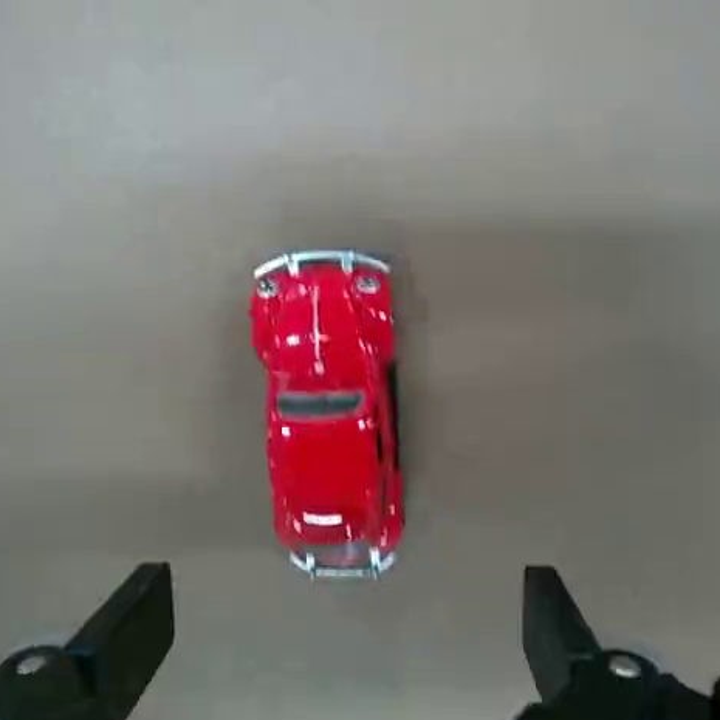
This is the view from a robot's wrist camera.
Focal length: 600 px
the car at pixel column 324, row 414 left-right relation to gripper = left
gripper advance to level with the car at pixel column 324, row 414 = 3.0cm
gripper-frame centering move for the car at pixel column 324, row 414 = left: 1.0cm / up: 3.7cm
